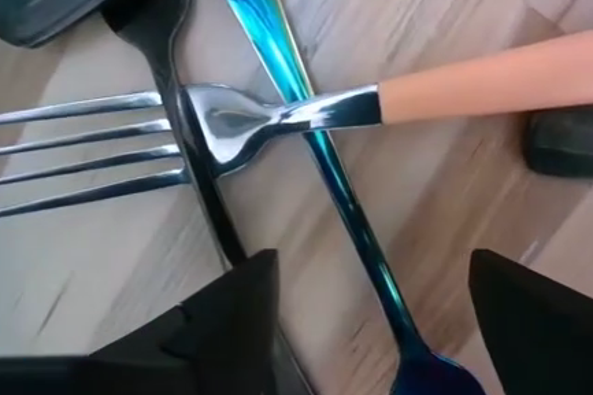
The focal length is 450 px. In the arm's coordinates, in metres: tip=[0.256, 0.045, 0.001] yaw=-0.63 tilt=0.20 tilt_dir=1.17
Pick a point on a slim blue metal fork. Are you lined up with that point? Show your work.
Slim blue metal fork: at (322, 161)
Where the gripper would land: (373, 259)
Error right in the picture ~ -0.014 m
Error up in the picture ~ 0.026 m
Picture right, in the arm's axes = (cos(yaw), sin(yaw)) = (cos(-0.63), sin(-0.63)) = (0.808, -0.589)
Picture up, in the arm's axes = (-sin(yaw), cos(yaw)) = (0.589, 0.808)
Move = error right * picture right + error up * picture up = -0.014 * (0.808, -0.589) + 0.026 * (0.589, 0.808) = (0.004, 0.029) m
Goal = tip + move = (0.256, 0.045) + (0.004, 0.029) = (0.260, 0.074) m
Length of the move = sqrt(0.004**2 + 0.029**2) = 0.029 m
Lined up (within 0.02 m)? 0.029 >= 0.02, so no
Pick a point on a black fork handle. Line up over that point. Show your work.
Black fork handle: at (196, 161)
Where the gripper would land: (373, 259)
Error right in the picture ~ -0.047 m
Error up in the picture ~ 0.026 m
Picture right, in the arm's axes = (cos(yaw), sin(yaw)) = (cos(-0.63), sin(-0.63)) = (0.808, -0.589)
Picture up, in the arm's axes = (-sin(yaw), cos(yaw)) = (0.589, 0.808)
Move = error right * picture right + error up * picture up = -0.047 * (0.808, -0.589) + 0.026 * (0.589, 0.808) = (-0.023, 0.049) m
Goal = tip + move = (0.256, 0.045) + (-0.023, 0.049) = (0.233, 0.094) m
Length of the move = sqrt((-0.023)**2 + 0.049**2) = 0.054 m
Lined up already (within 0.02 m)? 0.054 >= 0.02, so no
